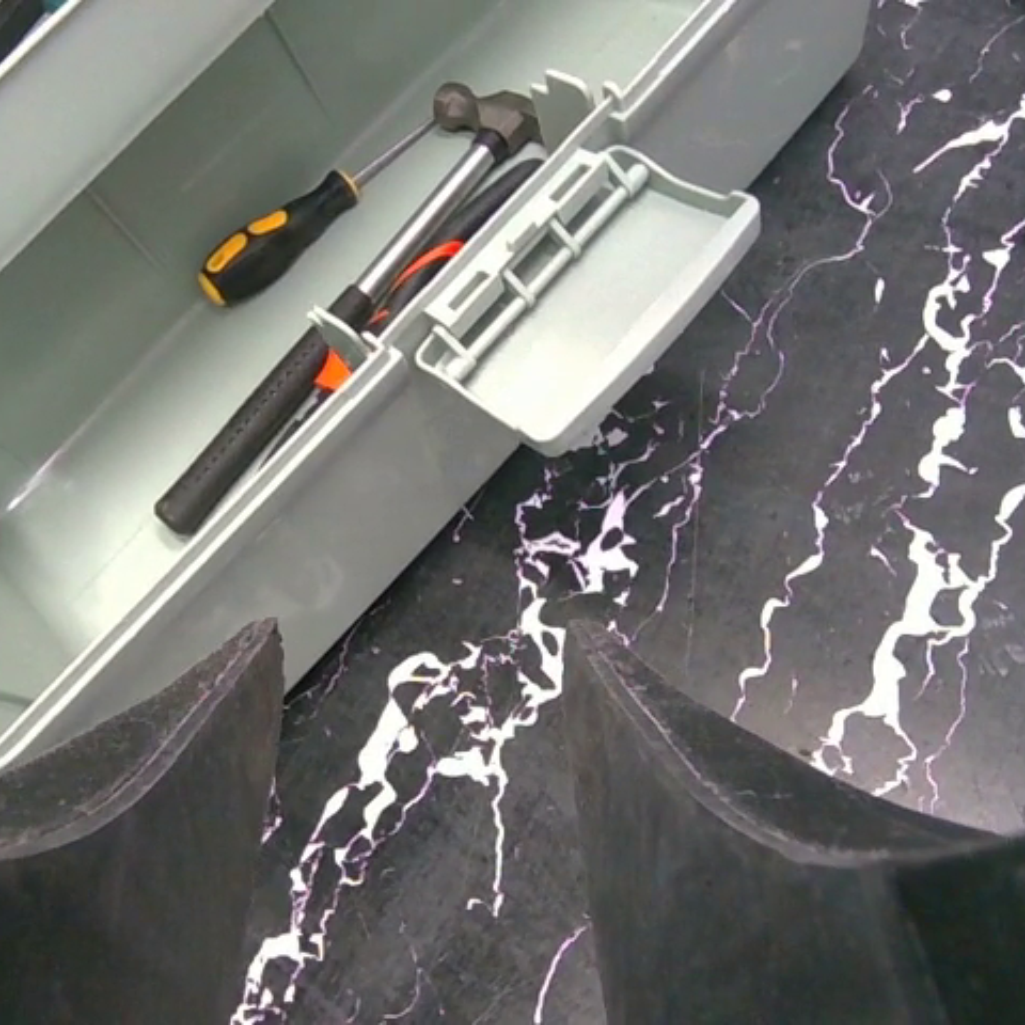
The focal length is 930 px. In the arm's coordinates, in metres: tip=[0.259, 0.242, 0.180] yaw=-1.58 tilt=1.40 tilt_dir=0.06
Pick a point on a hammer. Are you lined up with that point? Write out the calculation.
Hammer: pixel (494, 116)
Spot straight below the gripper: (607, 829)
Error right in the picture ≈ -0.013 m
Error up in the picture ≈ 0.300 m
Picture right, in the arm's axes = (cos(yaw), sin(yaw)) = (cos(-1.58), sin(-1.58)) = (-0.009, -1.000)
Picture up, in the arm's axes = (-sin(yaw), cos(yaw)) = (1.000, -0.009)
Move = error right · picture right + error up · picture up = -0.013 · (-0.009, -1.000) + 0.300 · (1.000, -0.009) = (0.300, 0.010) m
New position = tip + move = (0.259, 0.242) + (0.300, 0.010) = (0.559, 0.252) m
Length of the move = √(0.300² + 0.010²) = 0.300 m
Lined up (within 0.02 m)? 0.300 ≥ 0.02, so no
